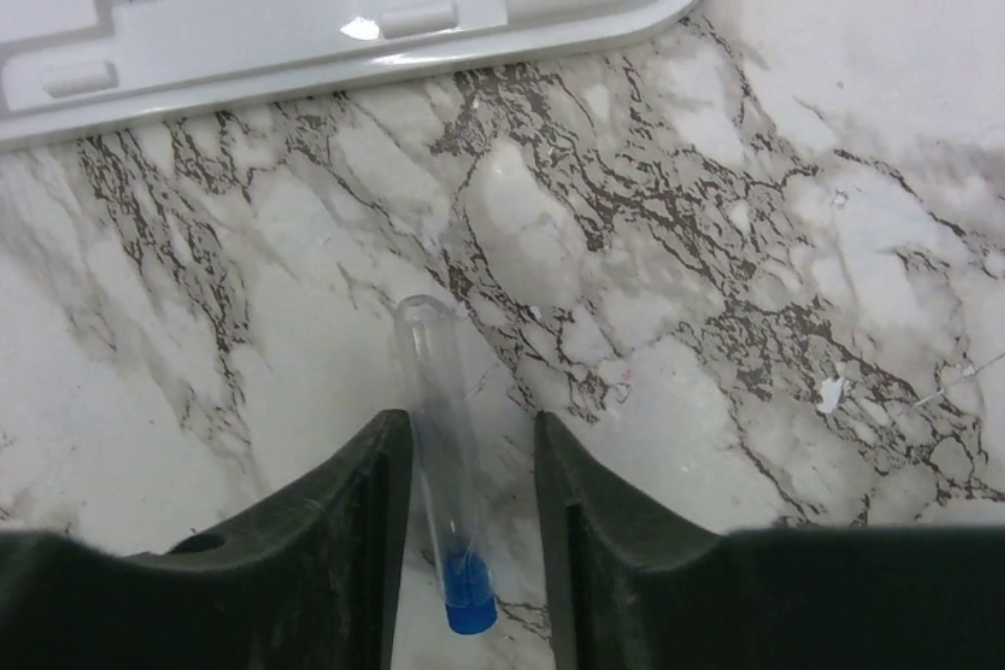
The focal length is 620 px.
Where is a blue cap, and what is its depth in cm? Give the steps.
Position in the image: (470, 606)
Edge pixels: (462, 553), (475, 633)
Apparent span = √((475 − 462)² + (633 − 553)²) = 81 px
Physical span ≈ 2.2 cm
Depth = focal length × physical span ÷ apparent span = 620 × 2.2 ÷ 81 = 16.8 cm
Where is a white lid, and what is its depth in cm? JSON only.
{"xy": [14, 71], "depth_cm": 12.8}
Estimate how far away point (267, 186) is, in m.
0.144
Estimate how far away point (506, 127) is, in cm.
13.9
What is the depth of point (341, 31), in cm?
12.5
